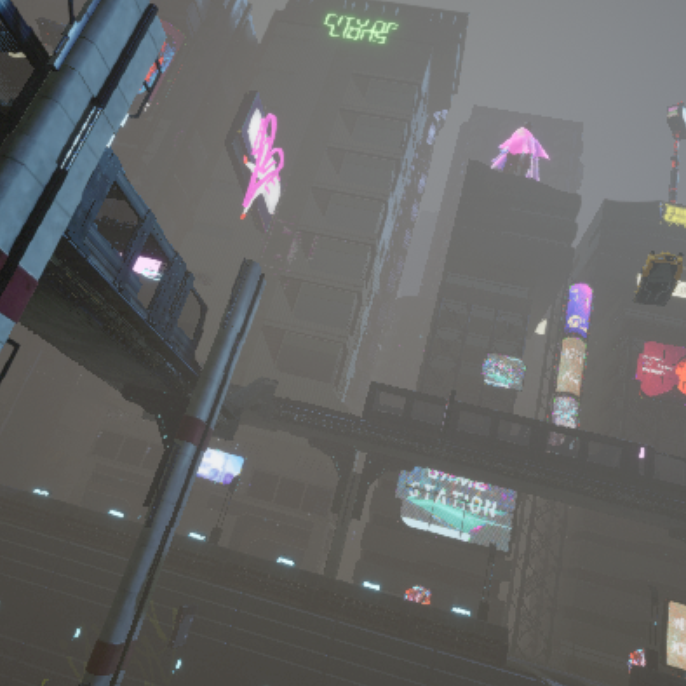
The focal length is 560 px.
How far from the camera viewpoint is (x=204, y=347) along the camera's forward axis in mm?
57709

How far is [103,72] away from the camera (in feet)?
45.3

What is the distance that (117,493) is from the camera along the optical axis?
5243 centimetres

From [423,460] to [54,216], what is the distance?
3099cm

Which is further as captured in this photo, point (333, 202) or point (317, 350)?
point (333, 202)

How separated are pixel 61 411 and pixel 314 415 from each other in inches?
1340

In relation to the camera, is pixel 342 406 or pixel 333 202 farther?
pixel 333 202

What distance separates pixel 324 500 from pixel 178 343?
31.4 meters

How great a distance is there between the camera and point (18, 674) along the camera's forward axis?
33.5 meters

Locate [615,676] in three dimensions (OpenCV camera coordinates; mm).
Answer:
(20074, 24524, 39949)

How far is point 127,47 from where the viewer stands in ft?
47.3

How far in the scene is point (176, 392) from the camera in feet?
82.9

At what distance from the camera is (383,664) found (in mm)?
32142

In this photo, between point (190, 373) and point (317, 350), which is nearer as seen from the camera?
point (190, 373)

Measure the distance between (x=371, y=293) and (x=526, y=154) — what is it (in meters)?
23.2

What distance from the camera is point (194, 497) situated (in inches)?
2035

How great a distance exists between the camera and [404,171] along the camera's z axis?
7370 centimetres

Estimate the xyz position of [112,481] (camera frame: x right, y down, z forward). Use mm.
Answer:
(-21634, 13051, 52968)

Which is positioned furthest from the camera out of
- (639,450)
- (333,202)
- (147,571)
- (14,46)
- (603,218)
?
(333,202)

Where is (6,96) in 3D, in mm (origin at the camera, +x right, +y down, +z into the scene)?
(-38247, -28014, 65174)

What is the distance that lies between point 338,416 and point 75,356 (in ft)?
62.6

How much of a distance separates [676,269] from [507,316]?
26.9m

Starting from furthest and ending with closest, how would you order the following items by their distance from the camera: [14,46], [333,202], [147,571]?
[333,202], [147,571], [14,46]
